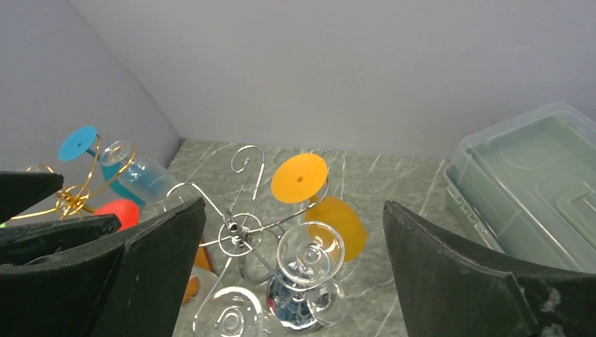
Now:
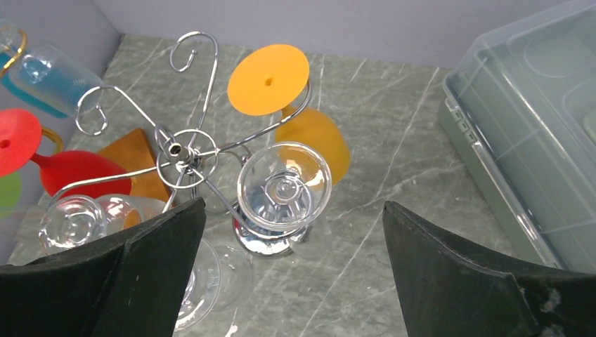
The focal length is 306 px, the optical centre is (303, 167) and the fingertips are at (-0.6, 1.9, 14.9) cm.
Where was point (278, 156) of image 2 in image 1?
[306, 232]
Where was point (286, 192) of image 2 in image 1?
[312, 257]
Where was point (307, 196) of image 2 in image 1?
[327, 260]
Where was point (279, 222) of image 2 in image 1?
[307, 279]
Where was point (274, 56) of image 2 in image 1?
[304, 162]
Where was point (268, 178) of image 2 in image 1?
[299, 248]
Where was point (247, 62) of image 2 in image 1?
[285, 165]
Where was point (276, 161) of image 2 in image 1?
[305, 237]
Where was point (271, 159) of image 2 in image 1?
[301, 234]
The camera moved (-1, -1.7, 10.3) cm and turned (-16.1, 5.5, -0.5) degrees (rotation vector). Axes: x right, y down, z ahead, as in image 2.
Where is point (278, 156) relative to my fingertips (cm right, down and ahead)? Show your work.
Same point in image 1: (306, 232)
Lens distortion: small, but the point shifts too little to triangulate reliably
Depth by eye ≈ 23.7 cm
Right of the camera = (x − centre x) × depth ÷ focal length = (278 − 303) × 23.7 ÷ 306 = -1.9 cm
Down from the camera = (y − centre y) × depth ÷ focal length = (156 − 167) × 23.7 ÷ 306 = -0.9 cm
From the fingertips = (right, down, depth) − fingertips = (-1.9, -0.9, 23.7) − (-0.6, 1.9, 14.9) = (-1.3, -2.8, 8.8) cm
Between the fingers? no
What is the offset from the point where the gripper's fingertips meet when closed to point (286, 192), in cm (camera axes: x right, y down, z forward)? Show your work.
Same point in image 1: (312, 257)
Lens distortion: small
Without the rotation = (312, 257) rotated by (16.1, -5.5, 0.5) degrees = (282, 169)
Disparity in y = 169 − 192 = -23 px
Pixels from centre = 169 − 167 = 2 px
Depth = (focal length × move down − pixels from centre × move ahead) ÷ disparity = (306 × (-1.7) − 2 × 10.3) ÷ (-23) = (-520.2 − 20.6) ÷ (-23) = -540.8 ÷ (-23) = 23.5 cm
Right of the camera = (x − centre x) × depth ÷ focal length = (286 − 303) × 23.5 ÷ 306 = -1.3 cm
Down from the camera = (y − centre y) × depth ÷ focal length = (192 − 167) × 23.5 ÷ 306 = 1.9 cm
From the fingertips = (right, down, depth) − fingertips = (-1.3, 1.9, 23.5) − (-0.6, 1.9, 14.9) = (-0.7, 0.0, 8.6) cm
Between the fingers? no
